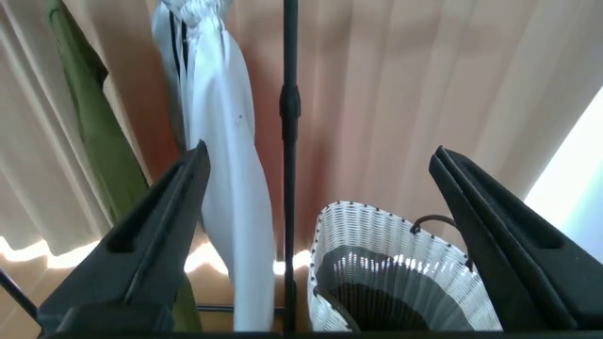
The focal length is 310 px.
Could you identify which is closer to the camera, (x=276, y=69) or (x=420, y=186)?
(x=276, y=69)

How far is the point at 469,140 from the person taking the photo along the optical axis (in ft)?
2.777

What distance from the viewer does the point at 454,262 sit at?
26.59 inches

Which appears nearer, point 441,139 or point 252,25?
point 252,25

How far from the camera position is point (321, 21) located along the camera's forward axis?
0.624 metres

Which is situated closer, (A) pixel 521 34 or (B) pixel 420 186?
(A) pixel 521 34

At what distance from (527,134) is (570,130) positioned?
101 millimetres

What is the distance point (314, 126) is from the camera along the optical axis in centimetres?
79.2

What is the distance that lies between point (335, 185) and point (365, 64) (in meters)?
0.377

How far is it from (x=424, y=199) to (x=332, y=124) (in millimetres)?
432

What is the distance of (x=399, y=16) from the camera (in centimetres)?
63.4

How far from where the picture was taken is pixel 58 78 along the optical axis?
0.690m

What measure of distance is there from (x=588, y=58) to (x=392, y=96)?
432mm

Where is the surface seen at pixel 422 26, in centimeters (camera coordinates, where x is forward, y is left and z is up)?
(65.5, -26.7, 31.1)

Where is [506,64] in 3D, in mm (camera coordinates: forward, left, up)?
(707, -487, 248)

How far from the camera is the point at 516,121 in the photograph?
31.23 inches

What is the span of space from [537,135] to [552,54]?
22.2 cm

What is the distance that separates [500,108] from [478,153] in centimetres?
14.3

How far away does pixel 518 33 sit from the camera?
0.662 meters

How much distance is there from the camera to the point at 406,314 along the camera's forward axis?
2.821ft

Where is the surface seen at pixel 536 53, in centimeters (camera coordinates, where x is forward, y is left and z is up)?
(68.3, -54.0, 26.6)
